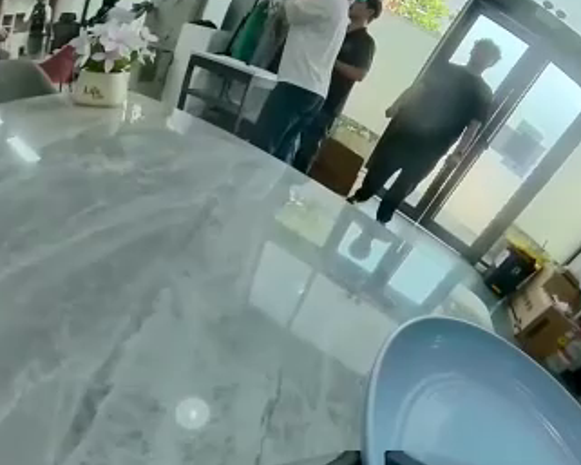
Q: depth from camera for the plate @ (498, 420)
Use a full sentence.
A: From the lens, the plate @ (498, 420) is about 0.4 ft away.
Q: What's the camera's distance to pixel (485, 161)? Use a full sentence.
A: The depth of pixel (485, 161) is 8.4 ft.
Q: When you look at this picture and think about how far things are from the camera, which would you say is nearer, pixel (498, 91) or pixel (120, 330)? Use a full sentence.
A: Pixel (498, 91) and pixel (120, 330) differ in depth, and the closer of them is pixel (120, 330).
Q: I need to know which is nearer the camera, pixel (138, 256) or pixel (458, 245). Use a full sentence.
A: Looking at pixel (138, 256) and pixel (458, 245), the camera sits closer to pixel (138, 256).
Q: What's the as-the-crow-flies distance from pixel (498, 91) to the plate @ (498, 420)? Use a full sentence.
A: The plate @ (498, 420) lies at a distance from pixel (498, 91) of about 10.9 ft.
